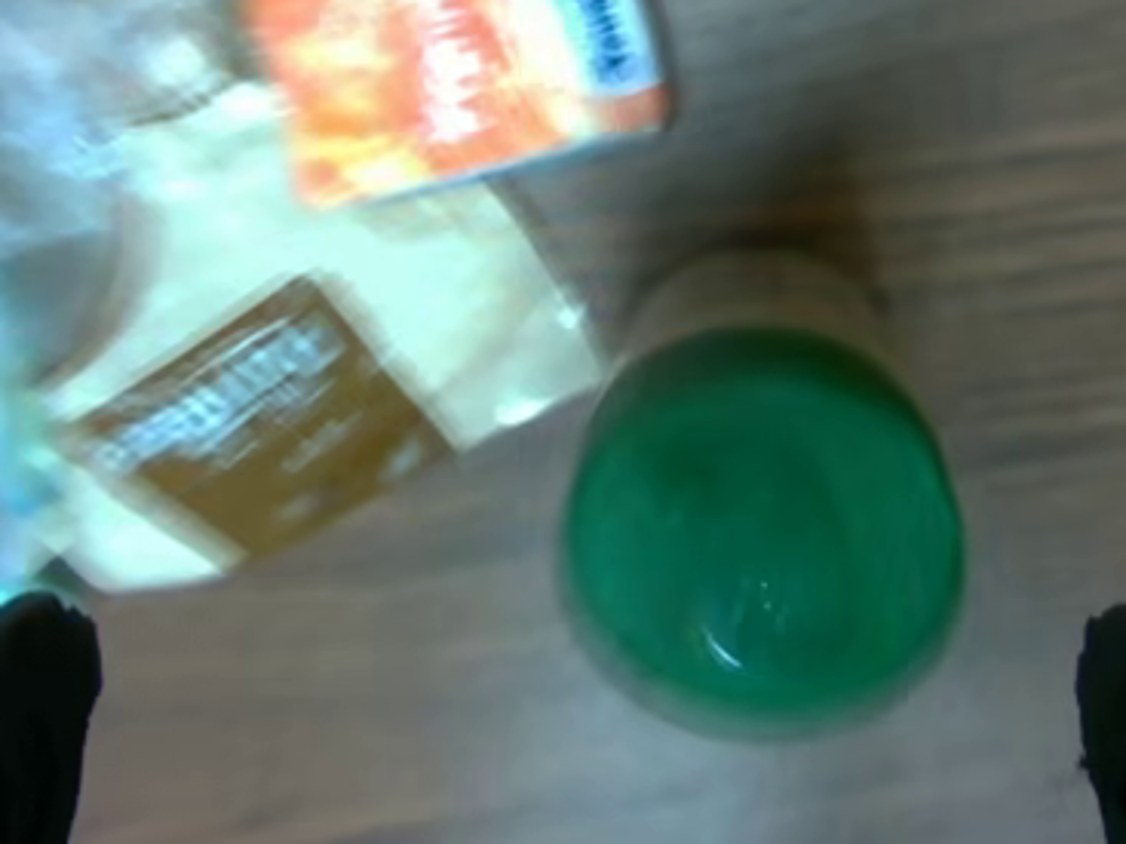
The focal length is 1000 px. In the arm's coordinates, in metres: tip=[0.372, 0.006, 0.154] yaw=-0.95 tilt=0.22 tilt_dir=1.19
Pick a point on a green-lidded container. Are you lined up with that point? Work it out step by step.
Green-lidded container: pixel (759, 563)
Where the gripper would land: (657, 401)
Gap right in the image: about 0.017 m
Gap up in the image: about -0.027 m
Image right, in the arm's axes = (cos(yaw), sin(yaw)) = (cos(-0.95), sin(-0.95)) = (0.582, -0.813)
Image up, in the arm's axes = (-sin(yaw), cos(yaw)) = (0.813, 0.582)
Move = gap right * image right + gap up * image up = 0.017 * (0.582, -0.813) + (-0.027) * (0.813, 0.582) = (-0.012, -0.030) m
New position = tip + move = (0.372, 0.006) + (-0.012, -0.030) = (0.360, -0.024) m
Distance to move = sqrt((-0.012)^2 + (-0.030)^2) = 0.032 m
Lined up (within 0.02 m)? 0.032 >= 0.02, so no
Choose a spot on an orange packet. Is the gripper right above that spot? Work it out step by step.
Orange packet: pixel (452, 41)
Where the gripper would land: (657, 401)
Gap right in the image: about -0.047 m
Gap up in the image: about 0.057 m
Image right, in the arm's axes = (cos(yaw), sin(yaw)) = (cos(-0.95), sin(-0.95)) = (0.582, -0.813)
Image up, in the arm's axes = (-sin(yaw), cos(yaw)) = (0.813, 0.582)
Move = gap right * image right + gap up * image up = -0.047 * (0.582, -0.813) + 0.057 * (0.813, 0.582) = (0.019, 0.071) m
New position = tip + move = (0.372, 0.006) + (0.019, 0.071) = (0.391, 0.077) m
Distance to move = sqrt(0.019^2 + 0.071^2) = 0.073 m
Lined up (within 0.02 m)? 0.073 >= 0.02, so no
